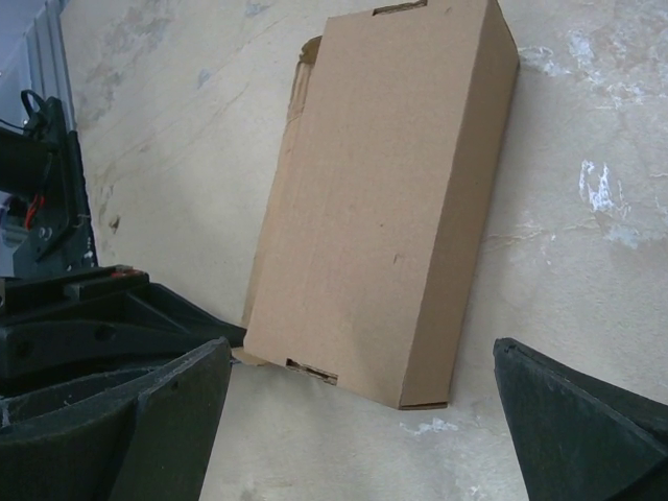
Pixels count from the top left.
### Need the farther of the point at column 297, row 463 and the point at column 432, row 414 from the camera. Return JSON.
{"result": "point at column 297, row 463"}

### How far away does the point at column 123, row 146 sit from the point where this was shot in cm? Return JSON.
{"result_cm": 45.3}

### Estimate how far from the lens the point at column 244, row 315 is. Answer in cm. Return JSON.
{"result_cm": 30.1}

